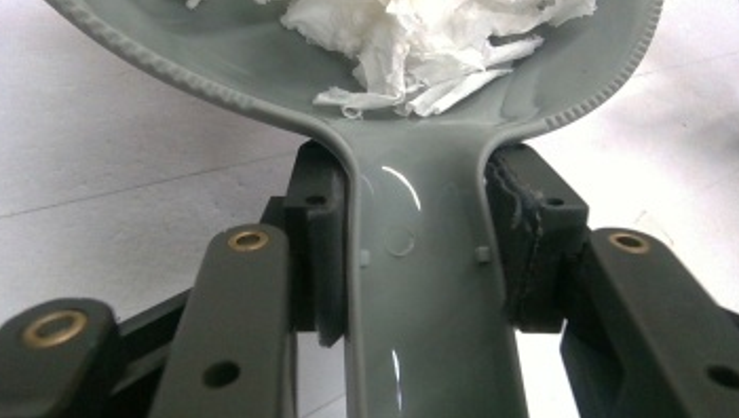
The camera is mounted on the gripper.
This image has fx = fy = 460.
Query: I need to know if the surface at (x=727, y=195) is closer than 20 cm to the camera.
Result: no
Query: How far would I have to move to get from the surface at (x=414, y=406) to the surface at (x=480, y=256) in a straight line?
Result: about 3.0 cm
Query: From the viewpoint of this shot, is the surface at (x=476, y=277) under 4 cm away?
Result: no
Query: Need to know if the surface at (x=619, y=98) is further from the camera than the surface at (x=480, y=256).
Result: yes
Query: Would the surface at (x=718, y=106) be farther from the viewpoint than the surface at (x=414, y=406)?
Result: yes
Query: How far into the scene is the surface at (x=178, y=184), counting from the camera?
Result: about 16.3 cm
